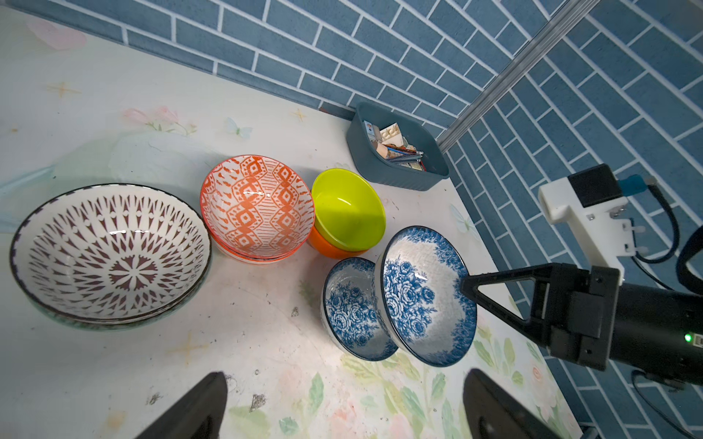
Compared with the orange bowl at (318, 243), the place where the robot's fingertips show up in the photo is lower.
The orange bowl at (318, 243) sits 23.0 centimetres from the gripper's fingertips.
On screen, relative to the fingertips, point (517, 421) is lower.
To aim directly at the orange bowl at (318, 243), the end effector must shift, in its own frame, down.
